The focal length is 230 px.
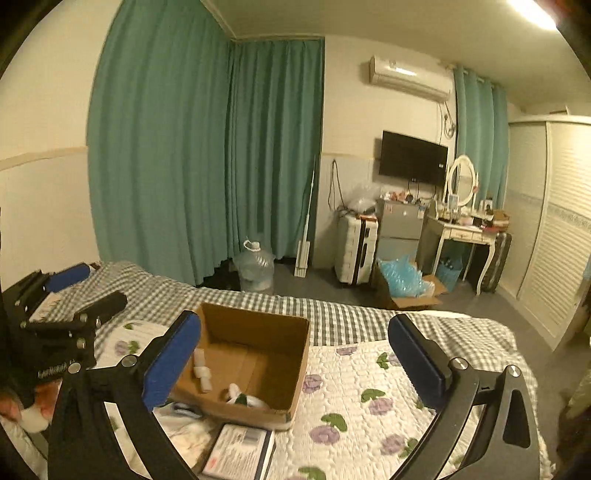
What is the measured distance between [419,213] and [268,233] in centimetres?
149.0

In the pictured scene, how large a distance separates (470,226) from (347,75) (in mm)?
1896

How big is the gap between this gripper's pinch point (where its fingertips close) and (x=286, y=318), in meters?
0.28

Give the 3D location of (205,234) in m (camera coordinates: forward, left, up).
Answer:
(1.832, 0.765, 0.109)

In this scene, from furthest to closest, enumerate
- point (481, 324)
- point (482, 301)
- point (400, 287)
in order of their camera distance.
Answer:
point (482, 301) > point (400, 287) > point (481, 324)

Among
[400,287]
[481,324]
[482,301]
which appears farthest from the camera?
[482,301]

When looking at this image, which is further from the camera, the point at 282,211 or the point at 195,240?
the point at 282,211

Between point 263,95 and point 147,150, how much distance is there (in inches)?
56.43

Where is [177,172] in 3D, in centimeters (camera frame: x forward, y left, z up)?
(131.0, 78.3, 49.5)

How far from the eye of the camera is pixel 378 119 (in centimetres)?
183.2

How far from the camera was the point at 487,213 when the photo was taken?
1.74 m

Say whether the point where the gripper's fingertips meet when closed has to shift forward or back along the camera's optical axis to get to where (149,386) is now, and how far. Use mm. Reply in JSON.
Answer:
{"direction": "back", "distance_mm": 73}

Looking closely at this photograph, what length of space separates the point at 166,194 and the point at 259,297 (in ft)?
3.43

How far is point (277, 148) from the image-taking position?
205.9cm

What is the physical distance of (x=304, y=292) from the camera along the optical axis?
6.396ft

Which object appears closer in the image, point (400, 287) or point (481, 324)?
point (481, 324)

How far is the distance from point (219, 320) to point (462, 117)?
8.937 feet

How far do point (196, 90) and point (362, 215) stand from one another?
166.0 centimetres

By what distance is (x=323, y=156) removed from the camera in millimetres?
2031

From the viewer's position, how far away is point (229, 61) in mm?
1639

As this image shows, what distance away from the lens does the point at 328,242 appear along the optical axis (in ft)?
7.51

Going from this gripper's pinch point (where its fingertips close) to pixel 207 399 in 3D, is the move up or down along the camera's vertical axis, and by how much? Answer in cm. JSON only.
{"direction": "down", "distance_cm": 17.1}

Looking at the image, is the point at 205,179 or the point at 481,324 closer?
the point at 481,324

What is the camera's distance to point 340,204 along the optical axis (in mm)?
2150

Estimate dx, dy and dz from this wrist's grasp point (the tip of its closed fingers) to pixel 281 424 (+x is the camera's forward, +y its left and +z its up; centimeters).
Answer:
(12.4, 2.1, -21.6)

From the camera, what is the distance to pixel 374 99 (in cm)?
177.1

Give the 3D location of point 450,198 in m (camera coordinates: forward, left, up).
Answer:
(1.883, -1.578, 0.494)
